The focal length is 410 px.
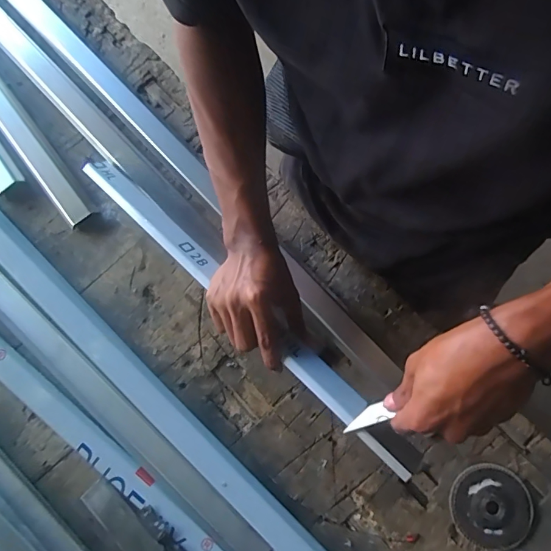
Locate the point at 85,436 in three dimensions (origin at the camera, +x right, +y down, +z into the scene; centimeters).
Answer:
(-23.7, 20.2, 53.0)

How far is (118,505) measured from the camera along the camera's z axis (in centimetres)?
51.3

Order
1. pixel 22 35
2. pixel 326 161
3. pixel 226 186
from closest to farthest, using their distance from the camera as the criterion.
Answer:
pixel 326 161
pixel 226 186
pixel 22 35

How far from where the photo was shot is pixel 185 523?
0.497m

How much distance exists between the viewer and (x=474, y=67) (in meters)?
0.227

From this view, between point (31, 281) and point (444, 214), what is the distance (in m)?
0.534

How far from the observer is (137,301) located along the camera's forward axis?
57.6 cm

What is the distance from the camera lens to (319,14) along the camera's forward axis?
0.898ft

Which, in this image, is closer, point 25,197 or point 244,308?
point 244,308

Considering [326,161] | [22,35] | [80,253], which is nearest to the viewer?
[326,161]

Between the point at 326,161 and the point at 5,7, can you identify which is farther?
the point at 5,7

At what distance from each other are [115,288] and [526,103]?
0.519 metres

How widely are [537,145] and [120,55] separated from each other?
626 mm

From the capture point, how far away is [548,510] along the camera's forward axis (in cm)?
48.1

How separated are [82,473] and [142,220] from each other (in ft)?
1.067

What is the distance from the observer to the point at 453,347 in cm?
30.7

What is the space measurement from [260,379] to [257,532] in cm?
17.6

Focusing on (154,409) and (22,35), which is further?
(22,35)

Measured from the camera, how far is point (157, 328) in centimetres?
56.4

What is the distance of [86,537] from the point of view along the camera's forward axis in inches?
20.03

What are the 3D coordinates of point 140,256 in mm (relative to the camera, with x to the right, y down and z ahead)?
(-187, -27, 588)

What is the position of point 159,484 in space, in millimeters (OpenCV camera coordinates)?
(-140, 256, 510)

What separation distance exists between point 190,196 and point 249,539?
451 millimetres
